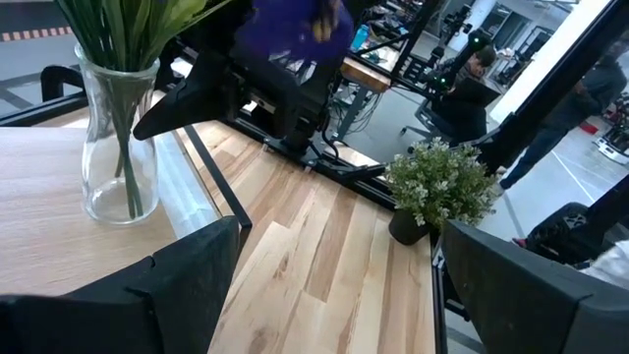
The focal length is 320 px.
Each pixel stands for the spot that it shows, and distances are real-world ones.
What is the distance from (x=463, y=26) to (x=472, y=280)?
262.7 centimetres

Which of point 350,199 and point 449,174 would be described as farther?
point 350,199

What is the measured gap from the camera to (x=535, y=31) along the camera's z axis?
3933 mm

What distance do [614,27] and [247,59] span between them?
55.4 cm

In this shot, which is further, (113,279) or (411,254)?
(411,254)

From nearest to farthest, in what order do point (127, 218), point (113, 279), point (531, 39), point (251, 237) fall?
point (113, 279) → point (127, 218) → point (251, 237) → point (531, 39)

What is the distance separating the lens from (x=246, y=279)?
1.465 ft

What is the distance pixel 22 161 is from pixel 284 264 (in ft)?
1.098

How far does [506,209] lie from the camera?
9.926ft

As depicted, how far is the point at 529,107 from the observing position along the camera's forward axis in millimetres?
549

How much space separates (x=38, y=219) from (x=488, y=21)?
16.263 ft

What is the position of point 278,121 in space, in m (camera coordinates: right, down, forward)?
(-0.030, -0.046, 0.253)

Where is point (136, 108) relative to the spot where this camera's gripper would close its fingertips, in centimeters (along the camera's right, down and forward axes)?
(-13.5, -6.8, 11.0)

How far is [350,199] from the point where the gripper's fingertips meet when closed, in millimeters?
592

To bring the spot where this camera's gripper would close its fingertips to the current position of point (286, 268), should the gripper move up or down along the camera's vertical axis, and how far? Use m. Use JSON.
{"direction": "down", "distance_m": 0.118}

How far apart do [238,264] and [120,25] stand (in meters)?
0.350

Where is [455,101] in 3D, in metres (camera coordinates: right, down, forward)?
(1.334, -0.744, 3.044)

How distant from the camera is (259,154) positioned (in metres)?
0.692

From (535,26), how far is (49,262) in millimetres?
5101

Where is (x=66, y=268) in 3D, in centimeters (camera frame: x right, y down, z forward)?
(-18.1, 6.5, 22.8)

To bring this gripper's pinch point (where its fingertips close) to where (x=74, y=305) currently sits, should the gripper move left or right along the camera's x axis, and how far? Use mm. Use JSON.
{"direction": "left", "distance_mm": 43}

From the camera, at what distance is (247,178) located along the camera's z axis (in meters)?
0.614

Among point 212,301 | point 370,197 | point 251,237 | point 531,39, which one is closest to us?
point 212,301

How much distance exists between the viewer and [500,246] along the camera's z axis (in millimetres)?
86

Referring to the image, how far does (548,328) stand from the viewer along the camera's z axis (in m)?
0.070

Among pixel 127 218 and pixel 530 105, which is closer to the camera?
pixel 127 218

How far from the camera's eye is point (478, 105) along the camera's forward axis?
9.735 ft
